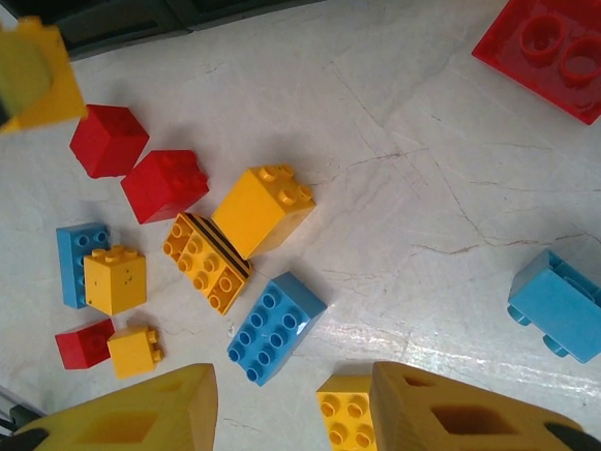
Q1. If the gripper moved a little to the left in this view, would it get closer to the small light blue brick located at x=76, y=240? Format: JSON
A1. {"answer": "yes"}

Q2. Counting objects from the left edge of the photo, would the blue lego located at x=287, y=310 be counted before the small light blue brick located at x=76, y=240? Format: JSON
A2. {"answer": "no"}

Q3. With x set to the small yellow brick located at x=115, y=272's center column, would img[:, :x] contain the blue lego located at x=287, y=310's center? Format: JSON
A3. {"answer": "no"}

